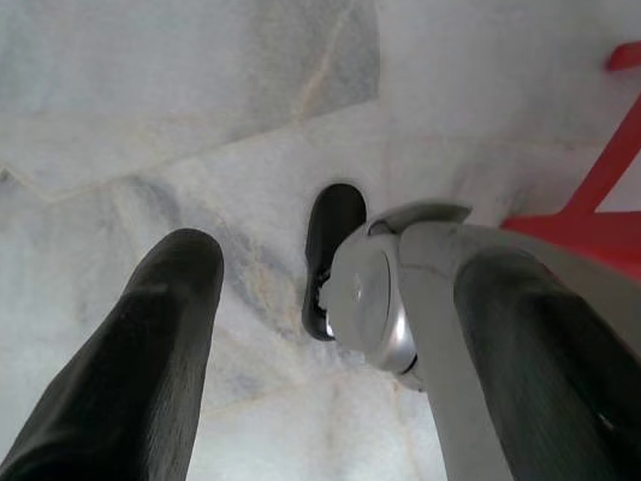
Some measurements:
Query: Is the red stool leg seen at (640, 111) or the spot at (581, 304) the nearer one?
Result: spot at (581, 304)
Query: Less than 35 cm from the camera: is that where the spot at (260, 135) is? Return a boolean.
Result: False
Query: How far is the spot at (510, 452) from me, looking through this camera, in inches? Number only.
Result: 3.2
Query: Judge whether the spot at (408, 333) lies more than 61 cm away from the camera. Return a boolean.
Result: False
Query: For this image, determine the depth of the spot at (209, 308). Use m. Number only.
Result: 0.091
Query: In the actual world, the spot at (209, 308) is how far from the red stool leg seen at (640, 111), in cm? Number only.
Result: 61.2
